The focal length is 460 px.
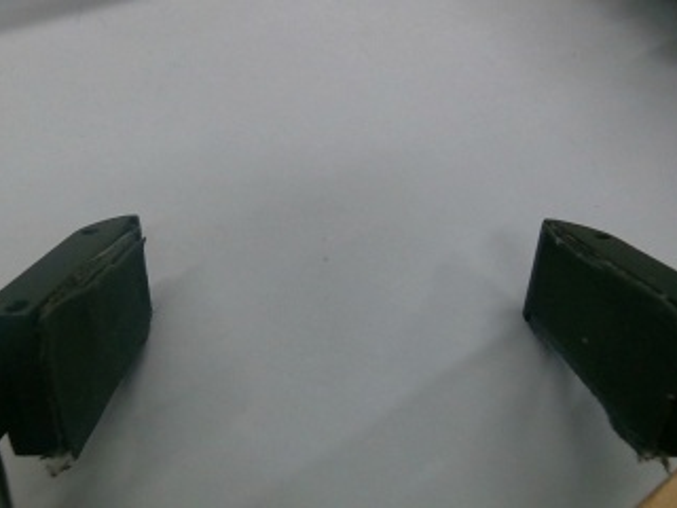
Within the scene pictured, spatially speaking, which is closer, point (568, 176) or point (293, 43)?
point (568, 176)

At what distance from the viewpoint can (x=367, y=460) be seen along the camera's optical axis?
86 mm

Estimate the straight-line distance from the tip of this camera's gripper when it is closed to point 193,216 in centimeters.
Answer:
4.2

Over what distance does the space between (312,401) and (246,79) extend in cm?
10.4

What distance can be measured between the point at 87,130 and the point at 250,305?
0.076m

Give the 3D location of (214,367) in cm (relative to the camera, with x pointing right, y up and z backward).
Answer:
(-2.6, -2.3, -9.3)

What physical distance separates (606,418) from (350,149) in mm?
88

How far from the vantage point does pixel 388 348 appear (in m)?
0.099

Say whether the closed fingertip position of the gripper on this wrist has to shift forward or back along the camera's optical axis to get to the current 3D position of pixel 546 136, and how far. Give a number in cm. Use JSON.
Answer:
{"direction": "forward", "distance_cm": 2.8}

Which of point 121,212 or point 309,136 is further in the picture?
point 309,136

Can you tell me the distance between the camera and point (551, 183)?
13.0cm

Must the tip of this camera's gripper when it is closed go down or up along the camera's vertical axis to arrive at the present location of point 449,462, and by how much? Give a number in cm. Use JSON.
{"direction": "down", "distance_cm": 3.2}

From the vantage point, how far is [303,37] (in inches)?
6.33

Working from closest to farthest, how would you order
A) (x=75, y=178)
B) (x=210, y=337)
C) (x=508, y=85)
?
(x=210, y=337)
(x=75, y=178)
(x=508, y=85)

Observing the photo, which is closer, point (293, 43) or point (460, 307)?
point (460, 307)

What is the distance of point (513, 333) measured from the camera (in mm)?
103

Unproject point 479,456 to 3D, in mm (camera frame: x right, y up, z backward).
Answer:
(26, -38, -88)

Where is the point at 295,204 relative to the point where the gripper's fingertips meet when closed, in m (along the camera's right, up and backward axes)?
(-0.014, 0.019, -0.005)

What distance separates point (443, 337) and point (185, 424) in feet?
0.184

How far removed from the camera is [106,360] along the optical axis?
68 millimetres

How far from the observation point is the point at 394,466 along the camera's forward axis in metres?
0.086

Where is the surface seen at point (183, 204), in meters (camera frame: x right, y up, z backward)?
(-0.040, 0.013, -0.115)

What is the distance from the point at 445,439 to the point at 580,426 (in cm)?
2.7

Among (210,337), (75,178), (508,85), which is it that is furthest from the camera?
(508,85)

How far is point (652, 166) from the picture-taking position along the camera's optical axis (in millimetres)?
137

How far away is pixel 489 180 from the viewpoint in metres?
0.128

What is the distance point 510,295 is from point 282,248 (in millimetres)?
54
